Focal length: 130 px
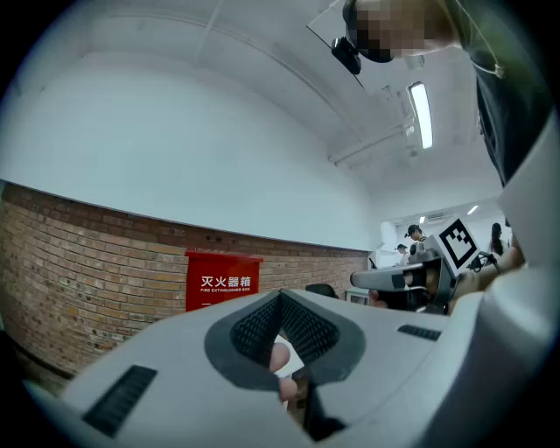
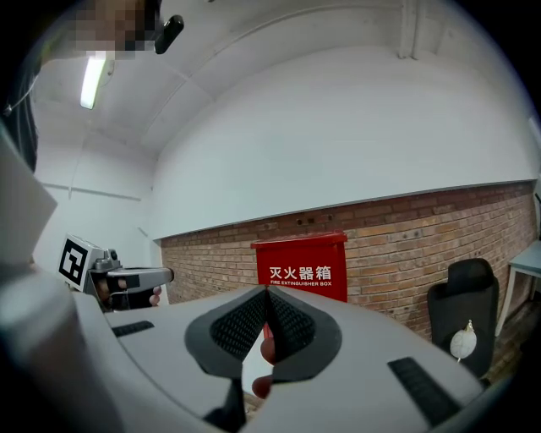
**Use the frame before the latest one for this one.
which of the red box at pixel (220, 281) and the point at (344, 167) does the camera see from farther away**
The point at (344, 167)

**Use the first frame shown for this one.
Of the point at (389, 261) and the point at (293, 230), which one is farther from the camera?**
The point at (389, 261)

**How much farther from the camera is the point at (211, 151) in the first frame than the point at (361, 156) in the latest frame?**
0.249 m

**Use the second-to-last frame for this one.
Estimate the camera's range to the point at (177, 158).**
0.689 m

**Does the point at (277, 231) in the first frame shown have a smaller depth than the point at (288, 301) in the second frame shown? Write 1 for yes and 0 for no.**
0

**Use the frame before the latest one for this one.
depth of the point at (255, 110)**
1.176 m

